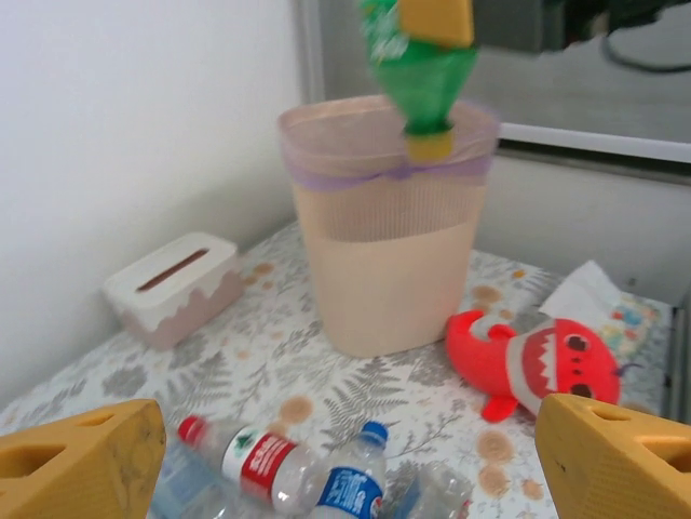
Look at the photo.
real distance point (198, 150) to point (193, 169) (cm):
3
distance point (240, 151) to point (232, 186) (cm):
7
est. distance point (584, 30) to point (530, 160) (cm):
66
